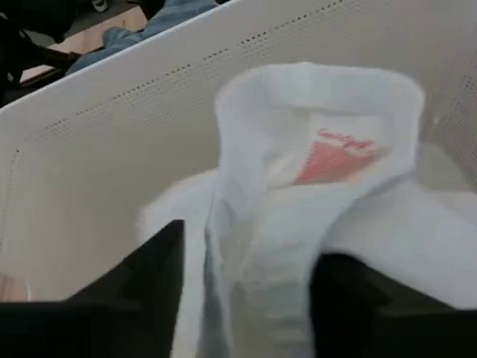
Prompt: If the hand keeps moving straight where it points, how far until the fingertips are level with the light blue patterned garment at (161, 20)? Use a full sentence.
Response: The remaining forward travel before the fingers are even with the light blue patterned garment is 340 mm.

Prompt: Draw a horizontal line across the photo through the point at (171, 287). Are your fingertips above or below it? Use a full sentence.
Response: The fingertips appear above the point at (171, 287) in the photo.

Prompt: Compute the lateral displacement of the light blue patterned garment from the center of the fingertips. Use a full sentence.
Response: Taken left-right from the claw, the light blue patterned garment is located 62 mm left.

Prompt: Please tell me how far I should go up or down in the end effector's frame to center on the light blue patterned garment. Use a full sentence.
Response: Viewed through the wrist-mounted camera, the light blue patterned garment is displaced vertically from the gripper's boresight by 101 mm up.

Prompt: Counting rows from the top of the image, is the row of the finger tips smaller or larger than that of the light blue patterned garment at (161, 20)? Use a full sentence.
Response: The row number is larger for the finger tips.

